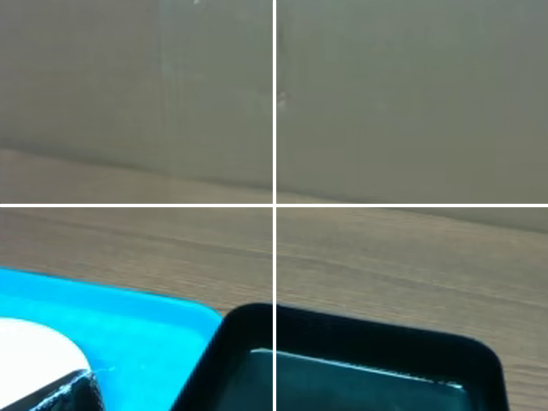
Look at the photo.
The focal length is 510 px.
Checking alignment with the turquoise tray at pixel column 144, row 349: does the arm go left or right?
Left
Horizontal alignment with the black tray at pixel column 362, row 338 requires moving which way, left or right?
Right
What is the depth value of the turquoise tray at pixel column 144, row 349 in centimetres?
36.3 cm
